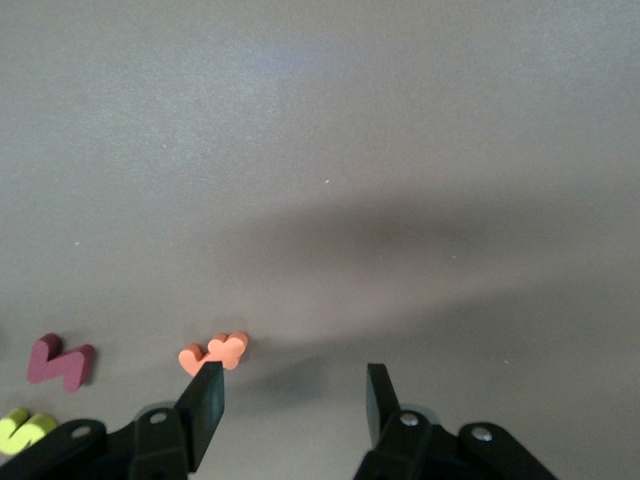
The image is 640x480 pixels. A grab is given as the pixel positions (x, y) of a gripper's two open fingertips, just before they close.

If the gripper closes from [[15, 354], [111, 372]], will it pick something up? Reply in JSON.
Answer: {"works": true}

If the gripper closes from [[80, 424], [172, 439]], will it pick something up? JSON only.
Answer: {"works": false, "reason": "misses"}

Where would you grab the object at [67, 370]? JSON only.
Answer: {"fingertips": [[13, 348], [113, 374]]}

